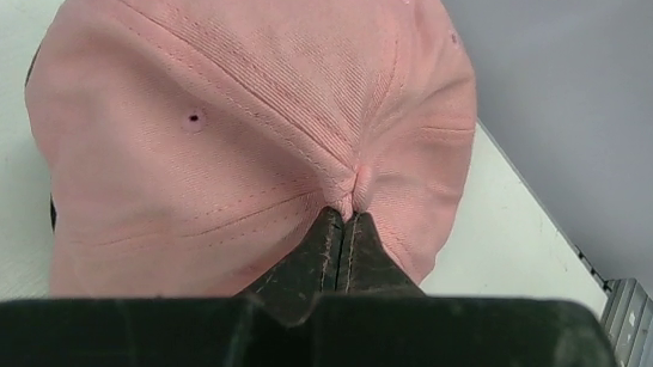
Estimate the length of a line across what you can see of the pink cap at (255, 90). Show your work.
Actual size ≈ 15.9 cm
Edge pixels: (28, 106), (473, 75)
Size in the image = sqrt((473 - 28)^2 + (106 - 75)^2) = 446 px
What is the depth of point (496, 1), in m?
0.516
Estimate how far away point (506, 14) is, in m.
0.519
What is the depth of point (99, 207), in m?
0.149
